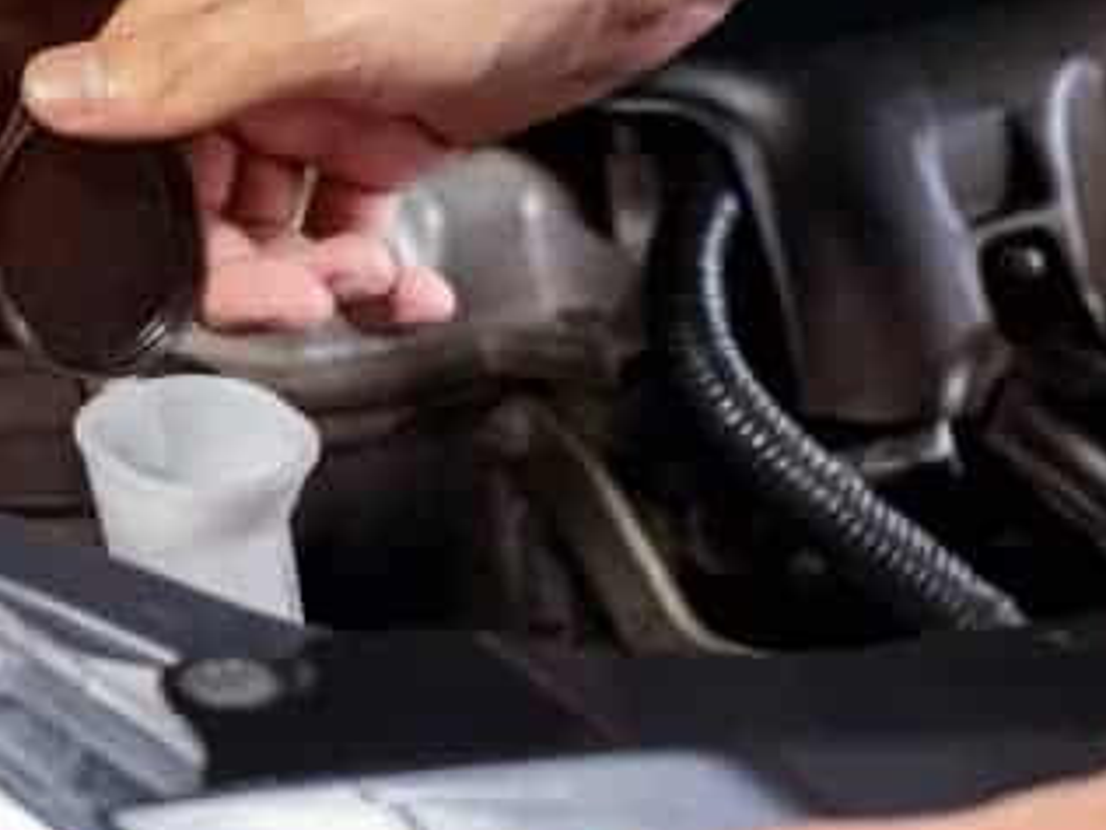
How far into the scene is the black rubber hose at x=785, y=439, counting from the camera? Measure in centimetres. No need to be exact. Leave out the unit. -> 130
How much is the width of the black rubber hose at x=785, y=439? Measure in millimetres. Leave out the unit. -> 22
